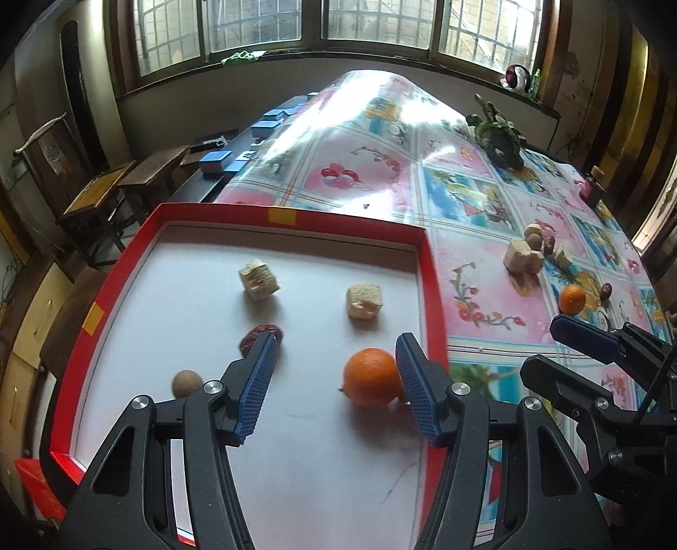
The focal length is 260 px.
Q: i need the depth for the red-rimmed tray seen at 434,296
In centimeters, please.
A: 17.8 cm
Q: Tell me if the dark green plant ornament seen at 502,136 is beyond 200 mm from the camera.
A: yes
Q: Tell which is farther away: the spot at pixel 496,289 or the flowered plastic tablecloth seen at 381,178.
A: the flowered plastic tablecloth seen at 381,178
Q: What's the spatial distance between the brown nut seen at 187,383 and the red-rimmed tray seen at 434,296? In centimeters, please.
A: 17.3 cm
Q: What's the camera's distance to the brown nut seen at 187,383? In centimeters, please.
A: 12.5 cm
